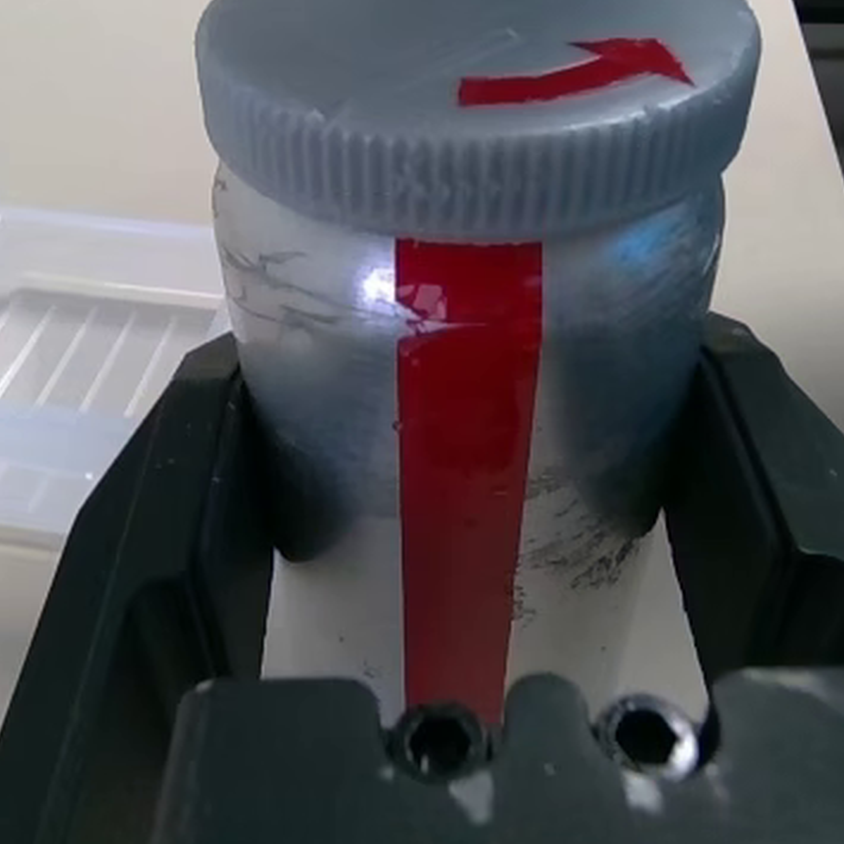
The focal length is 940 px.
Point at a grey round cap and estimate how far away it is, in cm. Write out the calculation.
Position in the image: (441, 79)
Opposite edges: (200, 82), (752, 82)
Span in the image = 752 − 200 = 552 px
Physical span ≈ 4.6 cm
Distance = focal length × physical span / span in the image = 940 × 4.6 / 552 = 7.8 cm
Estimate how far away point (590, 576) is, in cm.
10.1
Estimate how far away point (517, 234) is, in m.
0.07
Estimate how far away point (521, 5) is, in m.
0.09
